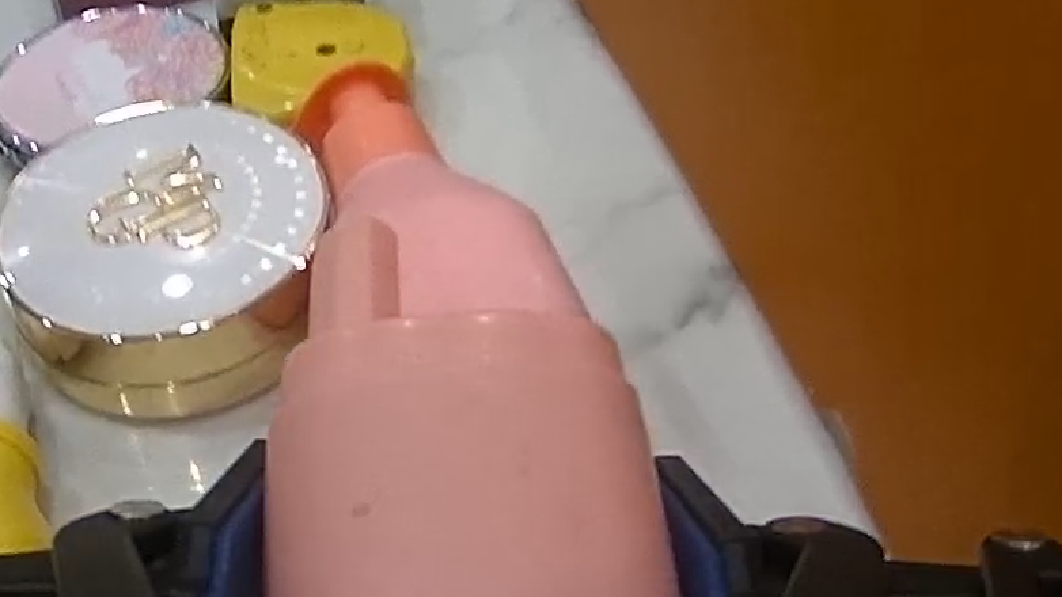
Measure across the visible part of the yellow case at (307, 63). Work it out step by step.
Physical size ≈ 4.7 cm
Endpoints: (231, 63), (412, 63)
Size in the image = 412 − 231 = 181 px
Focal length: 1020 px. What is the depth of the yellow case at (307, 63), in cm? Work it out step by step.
Distance from the camera = focal length × physical size / size in the image = 1020 × 4.7 / 181 = 26.5 cm
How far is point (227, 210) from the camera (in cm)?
20.4
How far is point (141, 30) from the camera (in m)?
0.280
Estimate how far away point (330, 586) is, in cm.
9.7
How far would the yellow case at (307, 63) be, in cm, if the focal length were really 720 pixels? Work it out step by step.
Distance from the camera = focal length × physical size / size in the image = 720 × 4.7 / 181 = 18.7 cm
